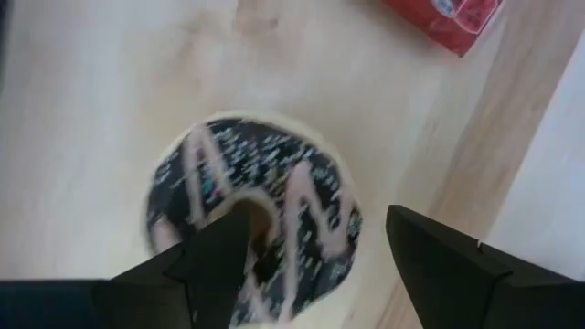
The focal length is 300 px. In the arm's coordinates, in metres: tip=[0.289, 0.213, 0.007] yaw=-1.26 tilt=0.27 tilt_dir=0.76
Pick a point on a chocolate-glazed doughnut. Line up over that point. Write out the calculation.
Chocolate-glazed doughnut: pixel (247, 215)
Where the gripper would land: (321, 219)
Offset right in the picture ≈ -0.024 m
Offset up in the picture ≈ 0.004 m
Picture right, in the arm's axes = (cos(yaw), sin(yaw)) = (cos(-1.26), sin(-1.26)) = (0.306, -0.952)
Picture up, in the arm's axes = (-sin(yaw), cos(yaw)) = (0.952, 0.306)
Move = offset right × picture right + offset up × picture up = -0.024 × (0.306, -0.952) + 0.004 × (0.952, 0.306) = (-0.004, 0.024) m
New position = tip + move = (0.289, 0.213) + (-0.004, 0.024) = (0.285, 0.237) m
Distance to move = √((-0.004)² + 0.024²) = 0.024 m
Lined up to begin with (within 0.02 m)? 0.024 ≥ 0.02, so no
